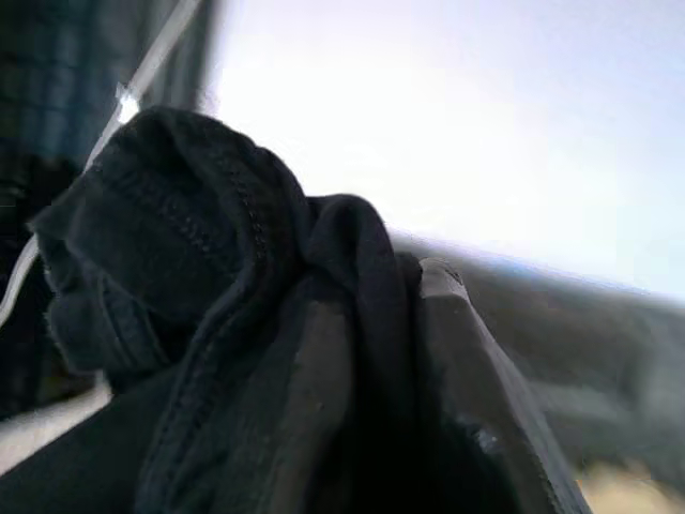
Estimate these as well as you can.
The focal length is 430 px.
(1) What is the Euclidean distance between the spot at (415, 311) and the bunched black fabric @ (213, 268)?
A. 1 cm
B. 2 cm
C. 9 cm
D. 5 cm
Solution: D. 5 cm
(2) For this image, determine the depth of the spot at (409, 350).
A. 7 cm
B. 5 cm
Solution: A. 7 cm
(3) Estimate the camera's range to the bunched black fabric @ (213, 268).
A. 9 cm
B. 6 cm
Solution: A. 9 cm
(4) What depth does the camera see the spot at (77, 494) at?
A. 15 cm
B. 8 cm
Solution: B. 8 cm
